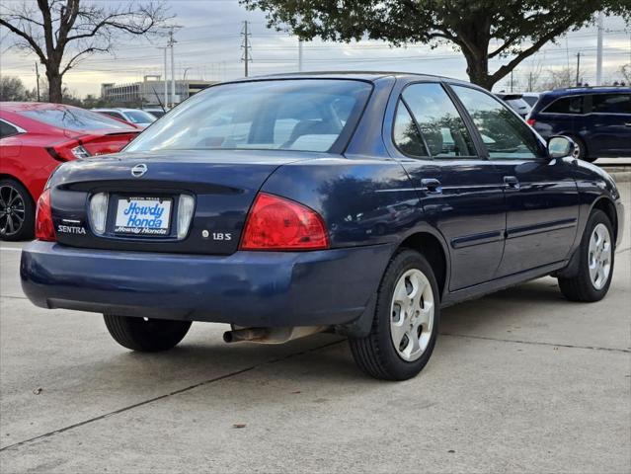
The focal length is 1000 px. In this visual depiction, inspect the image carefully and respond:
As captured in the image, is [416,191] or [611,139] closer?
[416,191]

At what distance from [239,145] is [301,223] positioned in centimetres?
83

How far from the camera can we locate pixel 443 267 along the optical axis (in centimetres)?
527

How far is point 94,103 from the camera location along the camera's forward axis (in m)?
78.4

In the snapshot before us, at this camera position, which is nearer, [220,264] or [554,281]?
[220,264]

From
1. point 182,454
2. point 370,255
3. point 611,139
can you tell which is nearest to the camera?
point 182,454

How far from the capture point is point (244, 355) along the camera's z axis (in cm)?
553

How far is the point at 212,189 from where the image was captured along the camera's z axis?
172 inches

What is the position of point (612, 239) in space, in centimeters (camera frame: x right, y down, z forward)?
(217, 2, 727)

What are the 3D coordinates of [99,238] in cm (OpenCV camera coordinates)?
(-100, 1, 459)

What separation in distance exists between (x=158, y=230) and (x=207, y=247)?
0.86 ft

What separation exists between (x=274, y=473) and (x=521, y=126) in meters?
3.59

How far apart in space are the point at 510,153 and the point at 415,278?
1569 millimetres

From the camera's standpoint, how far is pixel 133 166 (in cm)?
458

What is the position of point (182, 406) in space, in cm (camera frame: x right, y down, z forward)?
(-60, 77, 451)

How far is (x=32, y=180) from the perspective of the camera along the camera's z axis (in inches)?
430

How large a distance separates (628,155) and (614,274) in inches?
515

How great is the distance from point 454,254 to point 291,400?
1.25m

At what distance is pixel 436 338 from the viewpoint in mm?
5594

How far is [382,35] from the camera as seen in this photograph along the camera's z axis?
2783 centimetres

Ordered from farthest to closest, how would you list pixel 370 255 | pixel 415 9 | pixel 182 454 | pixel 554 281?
pixel 415 9 → pixel 554 281 → pixel 370 255 → pixel 182 454

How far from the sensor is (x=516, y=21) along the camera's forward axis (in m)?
26.3

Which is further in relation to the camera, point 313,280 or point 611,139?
point 611,139
